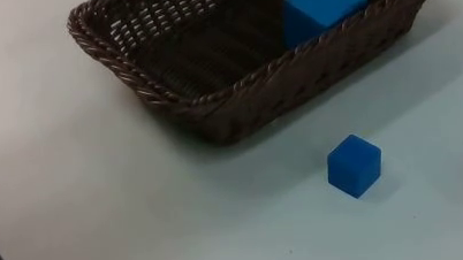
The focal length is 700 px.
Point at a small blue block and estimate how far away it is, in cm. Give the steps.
Location: (354, 162)
Edges: (341, 189), (367, 142)
Apparent size = √((367 - 341)² + (189 - 142)²) = 54 px
Real size ≈ 3.9 cm
Distance = focal length · real size / apparent size = 700 · 3.9 / 54 = 50.6 cm
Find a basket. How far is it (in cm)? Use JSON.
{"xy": [190, 30], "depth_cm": 64.2}
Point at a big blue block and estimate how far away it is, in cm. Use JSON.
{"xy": [323, 1], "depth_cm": 57.0}
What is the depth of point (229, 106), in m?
0.49
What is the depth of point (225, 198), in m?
0.52
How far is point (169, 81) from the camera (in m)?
0.60
